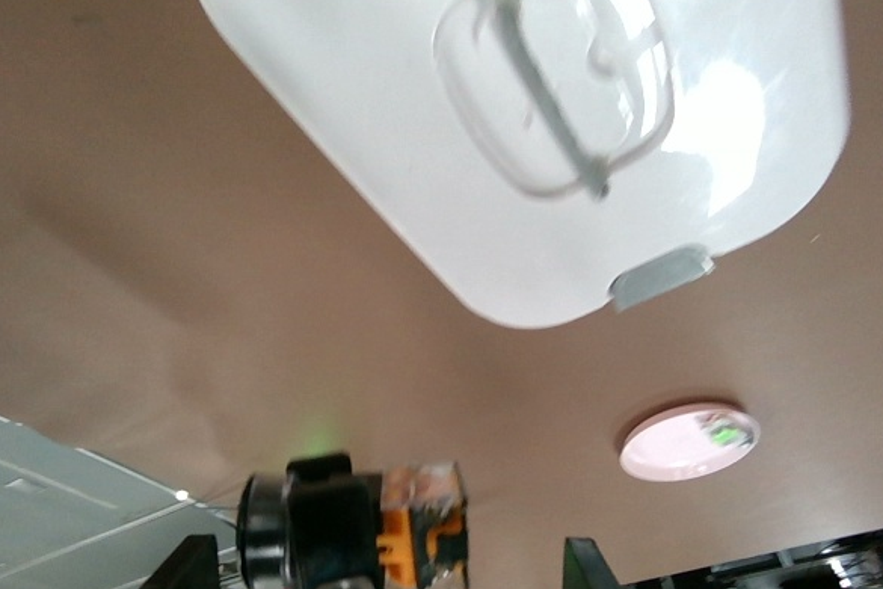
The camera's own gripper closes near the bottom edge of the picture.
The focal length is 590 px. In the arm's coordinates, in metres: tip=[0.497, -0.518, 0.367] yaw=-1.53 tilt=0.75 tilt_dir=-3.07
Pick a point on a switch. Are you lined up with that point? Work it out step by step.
Switch: at (426, 527)
Going straight down, the gripper lands at: (390, 569)
Gap right in the picture ≈ 0.010 m
Gap up in the picture ≈ 0.027 m
Picture right, in the arm's axes = (cos(yaw), sin(yaw)) = (cos(-1.53), sin(-1.53)) = (0.041, -0.999)
Picture up, in the arm's axes = (-sin(yaw), cos(yaw)) = (0.999, 0.041)
Move = gap right × picture right + gap up × picture up = 0.010 × (0.041, -0.999) + 0.027 × (0.999, 0.041) = (0.027, -0.009) m
Target = tip + move = (0.497, -0.518) + (0.027, -0.009) = (0.524, -0.527) m
Length of the move = √(0.027² + (-0.009)²) = 0.028 m
Lined up (within 0.02 m)? 0.028 ≥ 0.02, so no
